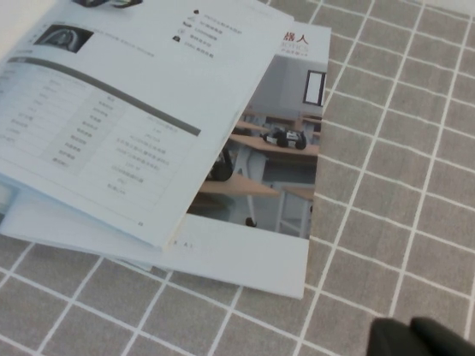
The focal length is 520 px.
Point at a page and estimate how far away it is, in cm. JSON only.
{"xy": [109, 115], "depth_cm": 40.1}
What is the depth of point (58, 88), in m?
0.409
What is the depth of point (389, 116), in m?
0.453
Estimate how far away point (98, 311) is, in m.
0.336
